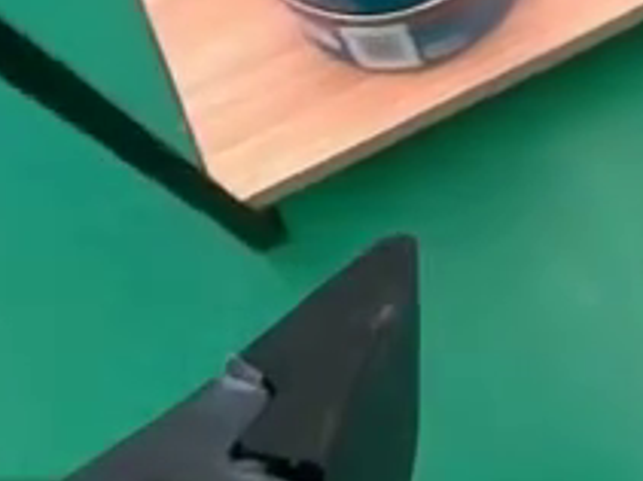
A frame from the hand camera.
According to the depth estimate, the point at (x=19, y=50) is 205 mm from the camera.
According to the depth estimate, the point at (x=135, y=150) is 259 mm from the camera.
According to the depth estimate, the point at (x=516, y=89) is 344 mm from the camera.
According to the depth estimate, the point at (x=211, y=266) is 355 mm from the camera.
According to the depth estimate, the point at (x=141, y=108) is 383 mm from the camera.
